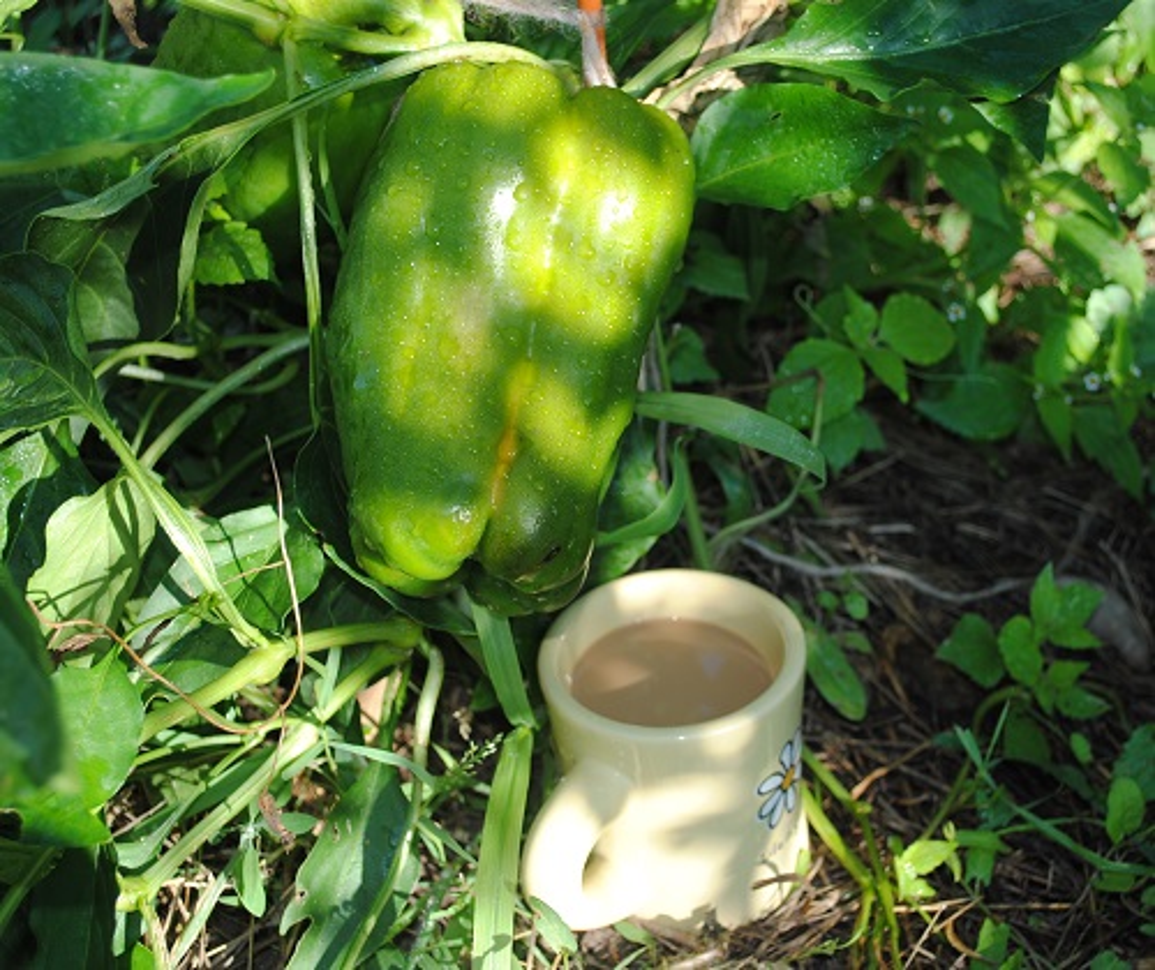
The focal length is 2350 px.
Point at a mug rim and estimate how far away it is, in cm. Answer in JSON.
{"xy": [696, 726], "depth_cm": 65.9}
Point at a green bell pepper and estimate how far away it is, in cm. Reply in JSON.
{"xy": [497, 326], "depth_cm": 64.0}
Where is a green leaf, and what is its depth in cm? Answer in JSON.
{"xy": [788, 144], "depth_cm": 69.9}
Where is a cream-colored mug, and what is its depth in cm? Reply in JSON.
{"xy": [671, 751], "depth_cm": 65.7}
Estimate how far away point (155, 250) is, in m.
0.701
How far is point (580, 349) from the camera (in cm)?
64.6
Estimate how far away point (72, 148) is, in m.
0.543
